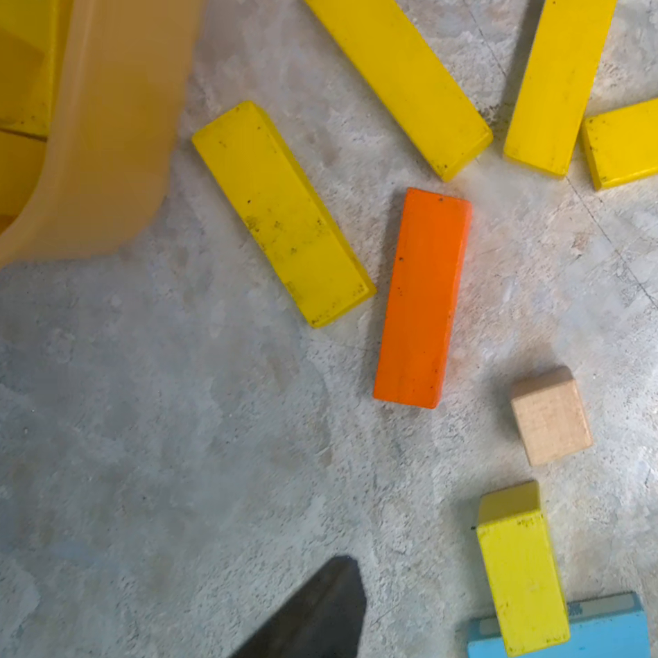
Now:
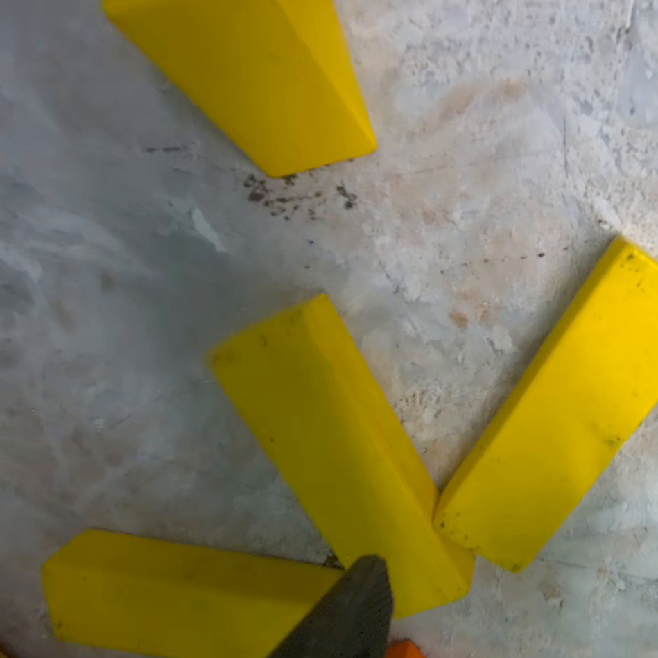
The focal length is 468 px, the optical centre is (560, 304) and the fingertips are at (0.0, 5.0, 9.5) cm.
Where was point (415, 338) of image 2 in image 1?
[636, 40]
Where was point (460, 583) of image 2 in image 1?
[567, 162]
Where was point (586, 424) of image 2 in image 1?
out of view
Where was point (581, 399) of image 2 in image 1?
out of view
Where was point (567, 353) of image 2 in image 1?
out of view
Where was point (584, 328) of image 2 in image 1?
out of view
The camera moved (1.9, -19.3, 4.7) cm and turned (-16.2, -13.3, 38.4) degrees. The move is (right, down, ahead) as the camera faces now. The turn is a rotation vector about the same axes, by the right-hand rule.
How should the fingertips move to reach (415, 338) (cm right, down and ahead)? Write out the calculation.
Match in image 1: (636, 40)
Lens distortion: small
Corrected for the turn = (636, 40) rotated by (16.2, 13.3, -38.4) degrees = (491, -200)
Shift in y = -200 - 338 = -538 px
Pixels from centre = -200 - 304 = -504 px
Depth = (focal length * move down - pixels from centre * move ahead) / shift = (468 * (-19.3) - (-504) * 4.7) / (-538) = (-9032.4 - (-2368.8)) / (-538) = -6663.6 / (-538) = 12.4 cm
Right of the camera = (x - centre x) * depth / focal length = (415 - 560) * 12.4 / 468 = -3.8 cm
Down from the camera = (y - centre y) * depth / focal length = (338 - 304) * 12.4 / 468 = 0.9 cm
Offset = (right, down, depth) - fingertips = (-3.8, 0.9, 12.4) - (0.0, 5.0, 9.5) = (-3.8, -4.1, 2.9) cm
Between the fingers? no
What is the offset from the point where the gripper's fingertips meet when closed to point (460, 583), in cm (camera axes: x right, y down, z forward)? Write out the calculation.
Match in image 1: (567, 162)
Lens distortion: small
Corrected for the turn = (567, 162) rotated by (16.2, 13.3, -38.4) degrees = (527, 2)
Shift in y = 2 - 583 = -581 px
Pixels from centre = 2 - 304 = -302 px
Depth = (focal length * move down - pixels from centre * move ahead) / shift = (468 * (-19.3) - (-302) * 4.7) / (-581) = (-9032.4 - (-1419.4)) / (-581) = -7613 / (-581) = 13.1 cm
Right of the camera: about -2.8 cm
Down from the camera: about 7.3 cm
Offset = (right, down, depth) - fingertips = (-2.8, 7.3, 13.1) - (0.0, 5.0, 9.5) = (-2.8, 2.3, 3.6) cm
Between the fingers? no
